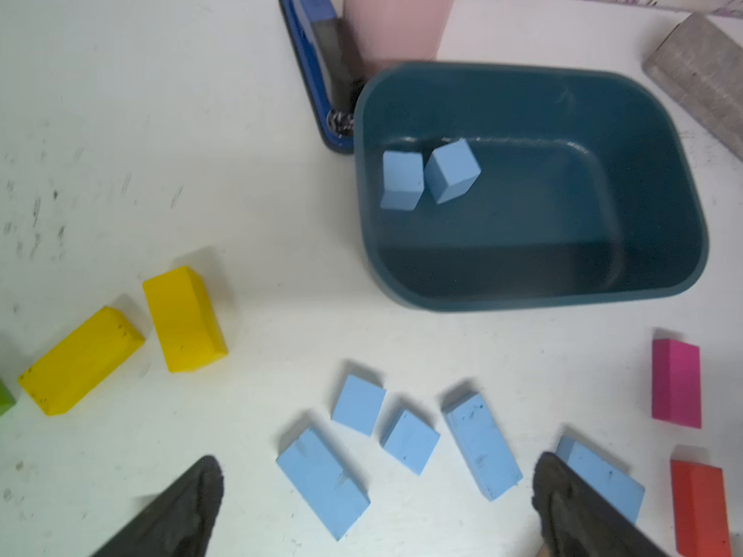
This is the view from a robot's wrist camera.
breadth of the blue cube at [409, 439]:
3cm
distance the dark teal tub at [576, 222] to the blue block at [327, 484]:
28cm
